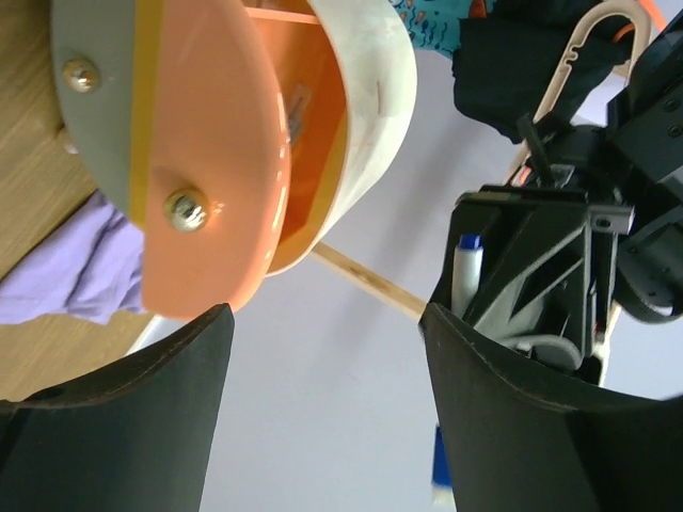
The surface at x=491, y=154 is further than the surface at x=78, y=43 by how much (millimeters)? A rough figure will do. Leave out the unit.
528
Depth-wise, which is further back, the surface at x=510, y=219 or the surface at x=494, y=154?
surface at x=494, y=154
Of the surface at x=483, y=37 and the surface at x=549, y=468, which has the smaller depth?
surface at x=549, y=468
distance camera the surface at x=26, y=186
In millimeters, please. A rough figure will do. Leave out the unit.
358
